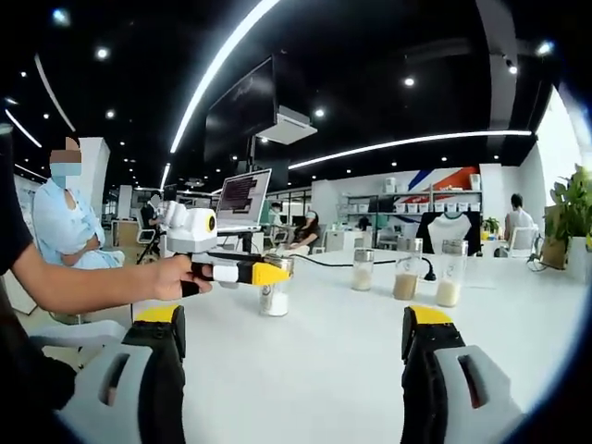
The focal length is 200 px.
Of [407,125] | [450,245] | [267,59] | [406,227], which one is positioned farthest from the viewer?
[406,227]

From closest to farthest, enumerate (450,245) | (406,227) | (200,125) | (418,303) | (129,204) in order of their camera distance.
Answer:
1. (450,245)
2. (418,303)
3. (200,125)
4. (406,227)
5. (129,204)

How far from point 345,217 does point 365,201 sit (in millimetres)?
791

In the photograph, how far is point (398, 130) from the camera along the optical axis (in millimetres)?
3406

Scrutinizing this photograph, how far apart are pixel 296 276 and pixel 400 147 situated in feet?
16.18

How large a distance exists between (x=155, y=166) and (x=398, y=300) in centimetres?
698.2

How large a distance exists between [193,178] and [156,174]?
1.49 meters

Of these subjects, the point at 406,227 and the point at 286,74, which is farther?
the point at 406,227

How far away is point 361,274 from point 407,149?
198.37 inches

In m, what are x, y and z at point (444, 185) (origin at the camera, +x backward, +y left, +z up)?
(-3.835, -3.824, 0.916)

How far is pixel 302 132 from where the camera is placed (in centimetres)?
323.0

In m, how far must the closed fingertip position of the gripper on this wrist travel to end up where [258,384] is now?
0.10

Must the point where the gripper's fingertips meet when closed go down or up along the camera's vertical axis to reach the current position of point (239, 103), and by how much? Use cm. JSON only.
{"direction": "up", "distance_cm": 58.9}

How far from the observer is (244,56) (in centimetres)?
185.3

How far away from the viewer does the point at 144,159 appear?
15.022ft

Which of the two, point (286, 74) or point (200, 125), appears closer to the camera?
point (286, 74)

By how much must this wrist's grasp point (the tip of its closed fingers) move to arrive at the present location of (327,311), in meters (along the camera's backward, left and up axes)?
(-0.164, -0.043, -0.091)

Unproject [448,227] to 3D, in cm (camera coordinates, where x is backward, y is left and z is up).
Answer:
(-90.2, -92.0, -3.4)

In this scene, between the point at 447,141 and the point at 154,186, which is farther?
the point at 154,186

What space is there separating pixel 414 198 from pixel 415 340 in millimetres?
5365

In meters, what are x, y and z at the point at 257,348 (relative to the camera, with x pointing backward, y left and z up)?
(-0.183, 0.041, -0.142)

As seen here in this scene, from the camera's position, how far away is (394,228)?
468.5 cm

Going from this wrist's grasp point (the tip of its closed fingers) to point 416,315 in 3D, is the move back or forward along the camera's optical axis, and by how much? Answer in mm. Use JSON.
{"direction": "back", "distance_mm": 53}

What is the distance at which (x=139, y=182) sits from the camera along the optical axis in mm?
5414

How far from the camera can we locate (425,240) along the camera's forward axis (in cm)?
101.6

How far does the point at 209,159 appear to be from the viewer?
959 mm

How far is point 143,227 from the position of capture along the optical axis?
2.84 meters
